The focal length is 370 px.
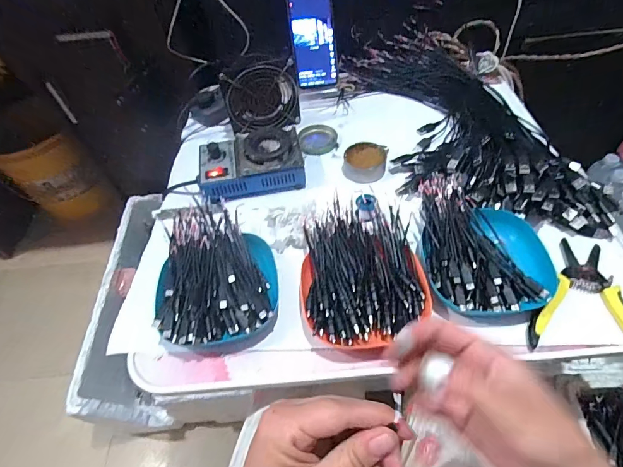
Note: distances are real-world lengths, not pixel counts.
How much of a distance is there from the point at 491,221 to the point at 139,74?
665 millimetres

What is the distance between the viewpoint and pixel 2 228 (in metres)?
1.215

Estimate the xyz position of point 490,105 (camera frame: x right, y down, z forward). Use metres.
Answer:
(0.282, -0.201, 0.579)

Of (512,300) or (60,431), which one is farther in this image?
(60,431)

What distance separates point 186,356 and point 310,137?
0.383 m

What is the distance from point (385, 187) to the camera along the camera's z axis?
54.1 centimetres

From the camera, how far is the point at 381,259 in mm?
430

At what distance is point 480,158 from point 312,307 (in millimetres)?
305

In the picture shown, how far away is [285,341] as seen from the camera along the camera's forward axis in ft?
1.373

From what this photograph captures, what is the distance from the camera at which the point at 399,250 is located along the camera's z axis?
432 mm

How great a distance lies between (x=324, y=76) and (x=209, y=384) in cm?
53.7

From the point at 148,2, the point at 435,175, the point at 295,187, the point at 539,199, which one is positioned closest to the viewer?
the point at 539,199

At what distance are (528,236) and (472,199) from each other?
78 millimetres

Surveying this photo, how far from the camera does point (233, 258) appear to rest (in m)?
0.454

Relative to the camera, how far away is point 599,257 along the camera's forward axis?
442 mm

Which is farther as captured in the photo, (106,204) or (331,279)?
(106,204)

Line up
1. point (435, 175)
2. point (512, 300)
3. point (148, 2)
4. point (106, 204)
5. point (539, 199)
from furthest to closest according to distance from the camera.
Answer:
point (106, 204), point (148, 2), point (435, 175), point (539, 199), point (512, 300)

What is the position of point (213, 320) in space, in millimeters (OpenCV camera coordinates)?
(-105, 93, 402)

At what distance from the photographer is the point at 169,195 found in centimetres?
56.9

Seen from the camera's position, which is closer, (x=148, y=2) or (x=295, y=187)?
(x=295, y=187)

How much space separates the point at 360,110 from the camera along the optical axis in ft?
2.167

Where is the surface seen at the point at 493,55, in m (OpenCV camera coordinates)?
(0.331, -0.323, 0.666)

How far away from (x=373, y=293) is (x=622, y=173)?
2.910 ft
